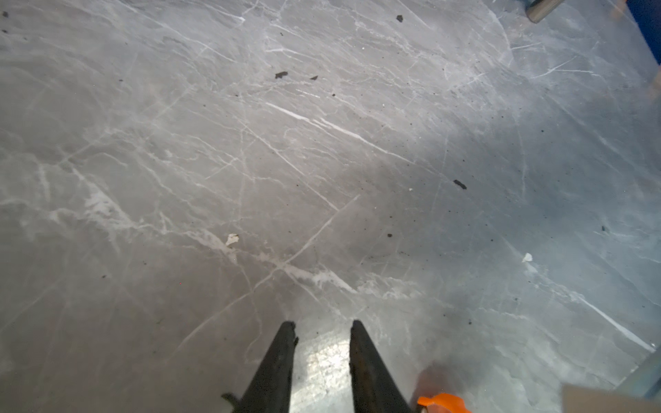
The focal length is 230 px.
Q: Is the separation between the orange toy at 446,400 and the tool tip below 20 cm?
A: yep
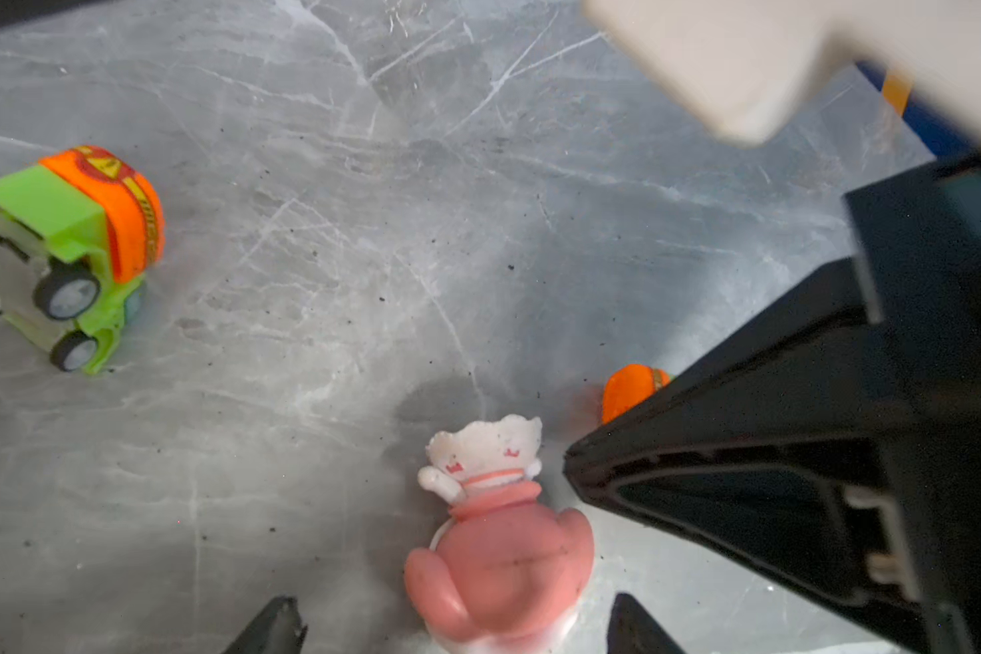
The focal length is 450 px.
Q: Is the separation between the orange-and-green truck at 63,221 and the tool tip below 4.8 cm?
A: nope
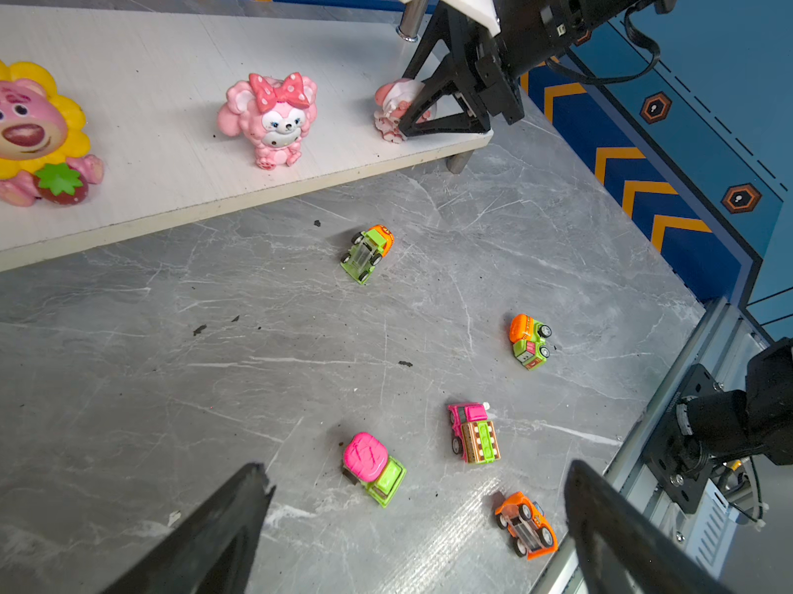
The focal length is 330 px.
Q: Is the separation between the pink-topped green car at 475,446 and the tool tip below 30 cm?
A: yep
